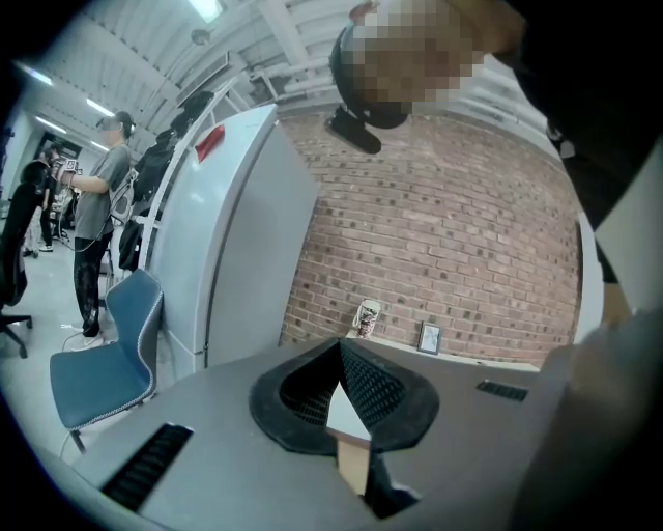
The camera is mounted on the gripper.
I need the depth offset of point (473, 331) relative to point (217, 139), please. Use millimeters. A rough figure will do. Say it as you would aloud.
Two hundred thirty-eight millimetres.

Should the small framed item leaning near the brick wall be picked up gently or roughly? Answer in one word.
Gently

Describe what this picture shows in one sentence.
A wide-angle gripper camera view of an indoor workspace with a brick wall, a tall white fridge-like unit, a blue chair and people, one of whom is close to the camera with a blurred-out face.

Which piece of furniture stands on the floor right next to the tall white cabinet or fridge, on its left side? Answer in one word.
Chair

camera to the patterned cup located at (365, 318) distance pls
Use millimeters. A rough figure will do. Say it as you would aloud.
Six hundred eighty millimetres.

